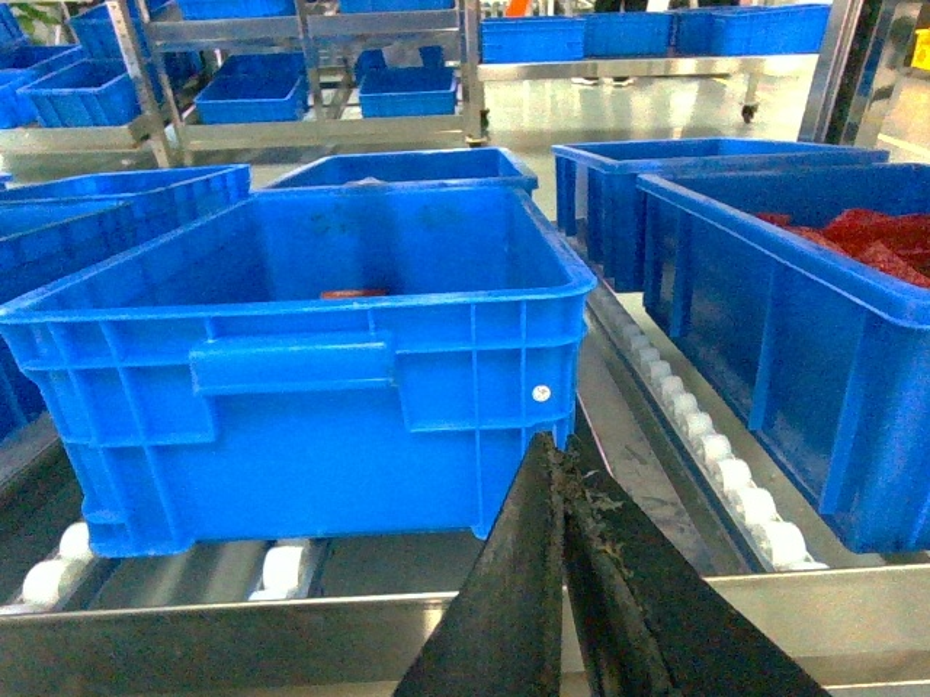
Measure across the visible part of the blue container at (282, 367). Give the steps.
True size ≈ 29.3 cm
Endpoints: (38, 382), (578, 351)
Apparent size = √((578 − 38)² + (382 − 351)²) = 541 px
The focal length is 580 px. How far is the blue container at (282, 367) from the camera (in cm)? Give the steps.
Depth = focal length × true size / apparent size = 580 × 29.3 / 541 = 31.4 cm
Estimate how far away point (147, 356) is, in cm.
30.1
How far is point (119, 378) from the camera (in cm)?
30.7
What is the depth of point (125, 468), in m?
0.33
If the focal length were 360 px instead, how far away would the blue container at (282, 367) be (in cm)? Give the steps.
Depth = focal length × true size / apparent size = 360 × 29.3 / 541 = 19.5 cm
